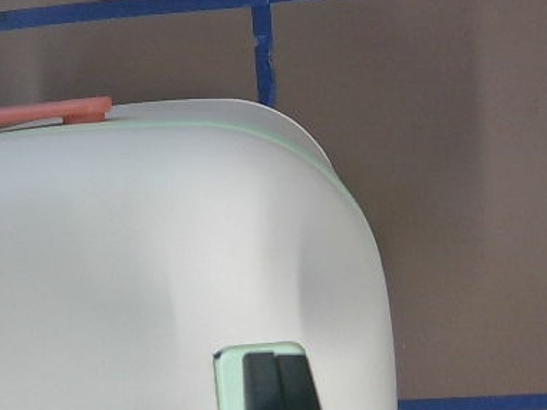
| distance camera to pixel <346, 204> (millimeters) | 204 |
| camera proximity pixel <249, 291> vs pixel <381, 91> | pixel <249, 291> |
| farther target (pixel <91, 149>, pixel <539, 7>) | pixel <539, 7> |
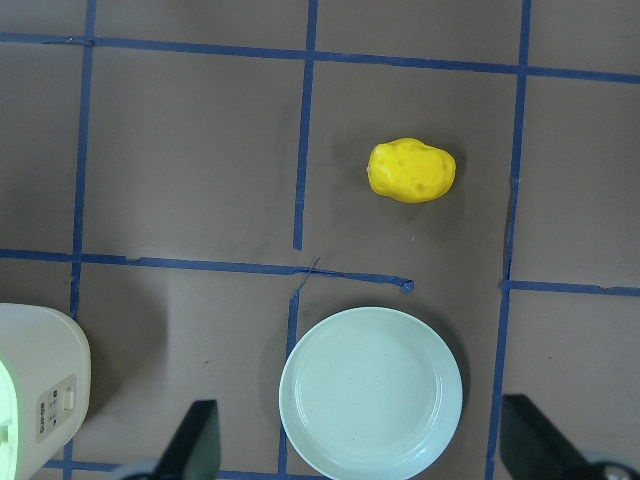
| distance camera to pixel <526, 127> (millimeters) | 514 |
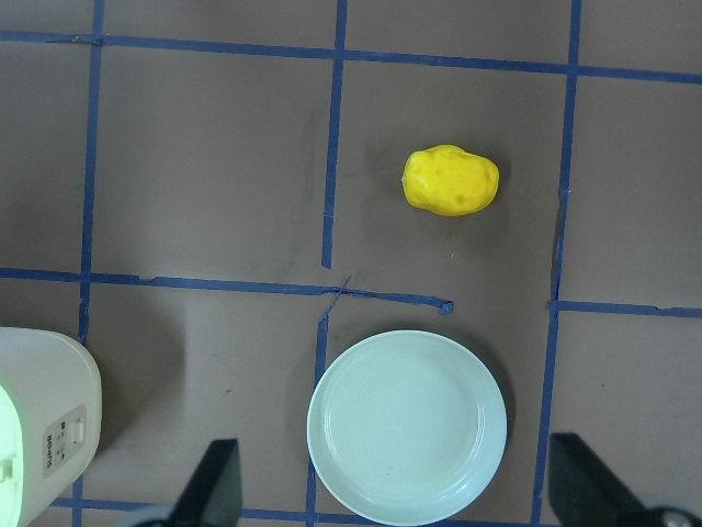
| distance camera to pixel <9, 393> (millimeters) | 371 |
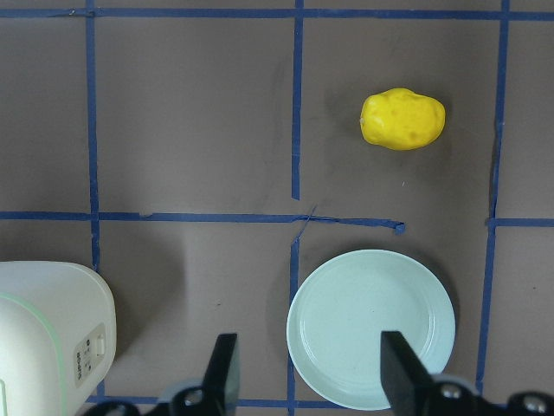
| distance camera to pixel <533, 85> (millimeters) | 464 |
